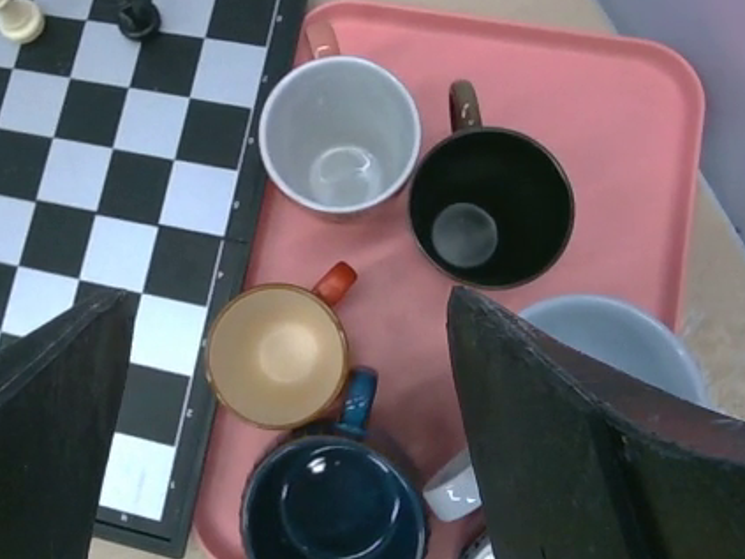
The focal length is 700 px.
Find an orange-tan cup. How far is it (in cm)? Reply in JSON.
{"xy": [279, 355], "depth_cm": 32.1}
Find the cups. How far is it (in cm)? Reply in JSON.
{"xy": [340, 133], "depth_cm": 36.0}
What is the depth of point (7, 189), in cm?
38.0
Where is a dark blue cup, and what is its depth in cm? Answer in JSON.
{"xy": [335, 529], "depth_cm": 33.4}
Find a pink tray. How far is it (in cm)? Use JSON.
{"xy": [596, 87], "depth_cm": 37.1}
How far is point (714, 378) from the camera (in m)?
0.34
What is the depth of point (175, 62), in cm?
38.3
